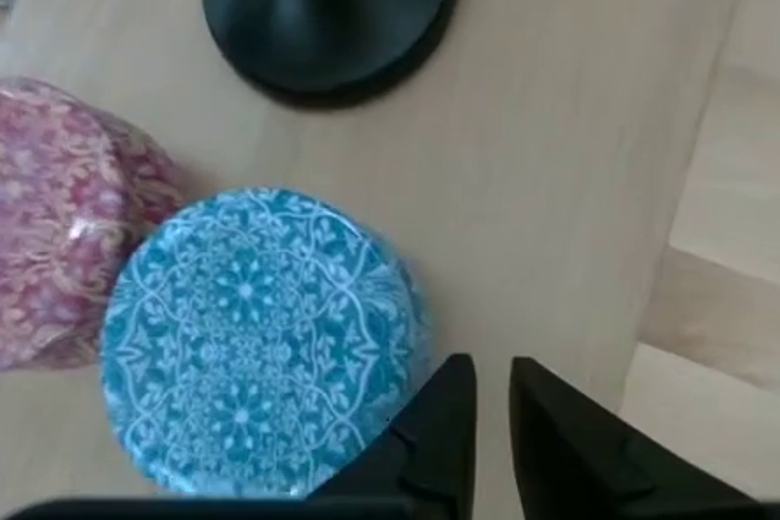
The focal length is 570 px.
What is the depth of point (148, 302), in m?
0.099
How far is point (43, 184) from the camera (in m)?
0.105
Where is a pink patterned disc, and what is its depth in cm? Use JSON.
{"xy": [29, 182], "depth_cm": 10.5}
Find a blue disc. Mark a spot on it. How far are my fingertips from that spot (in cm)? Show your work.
Where the fingertips would meet: pixel (499, 384), depth ≈ 10.9 cm
Blue disc: pixel (266, 332), depth ≈ 9.4 cm
Forward = object depth − fingertip depth = 9.4 − 10.9 = -1.5 cm
Right of the fingertips ≈ -4.0 cm
Down from the fingertips ≈ -1.1 cm
Distance = √(forward² + right² + down²) = √((-1.5)² + (-4.0)² + (-1.1)²) = 4.4 cm
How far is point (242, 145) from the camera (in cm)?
15.0
